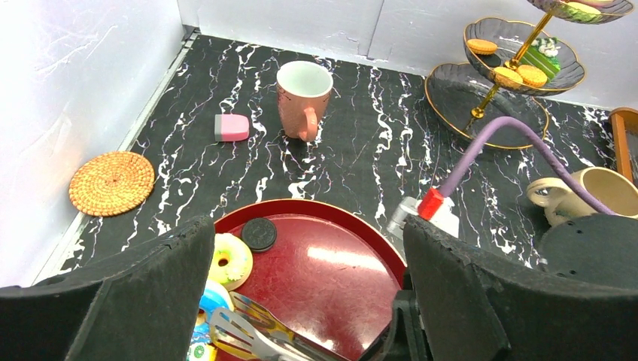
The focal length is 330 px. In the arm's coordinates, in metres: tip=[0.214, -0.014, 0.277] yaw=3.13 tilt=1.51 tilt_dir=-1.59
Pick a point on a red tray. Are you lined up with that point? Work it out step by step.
Red tray: pixel (324, 280)
Going straight down, the gripper lands at: (281, 324)
Error right in the picture ≈ 0.053 m
Error up in the picture ≈ 0.068 m
Picture right, in the arm's axes = (cos(yaw), sin(yaw)) = (cos(3.13), sin(3.13)) = (-1.000, 0.012)
Picture up, in the arm's axes = (-sin(yaw), cos(yaw)) = (-0.012, -1.000)
Move = error right · picture right + error up · picture up = 0.053 · (-1.000, 0.012) + 0.068 · (-0.012, -1.000) = (-0.054, -0.067) m
Goal = tip + move = (0.214, -0.014) + (-0.054, -0.067) = (0.160, -0.081) m
Length of the move = √((-0.054)² + (-0.067)²) = 0.086 m
Lined up (within 0.02 m)? 0.086 ≥ 0.02, so no
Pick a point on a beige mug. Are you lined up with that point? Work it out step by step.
Beige mug: pixel (304, 79)
Going straight down, the gripper lands at: (281, 324)
Error right in the picture ≈ 0.010 m
Error up in the picture ≈ 0.329 m
Picture right, in the arm's axes = (cos(yaw), sin(yaw)) = (cos(3.13), sin(3.13)) = (-1.000, 0.012)
Picture up, in the arm's axes = (-sin(yaw), cos(yaw)) = (-0.012, -1.000)
Move = error right · picture right + error up · picture up = 0.010 · (-1.000, 0.012) + 0.329 · (-0.012, -1.000) = (-0.014, -0.329) m
Goal = tip + move = (0.214, -0.014) + (-0.014, -0.329) = (0.200, -0.343) m
Length of the move = √((-0.014)² + (-0.329)²) = 0.329 m
Lined up (within 0.02 m)? 0.329 ≥ 0.02, so no
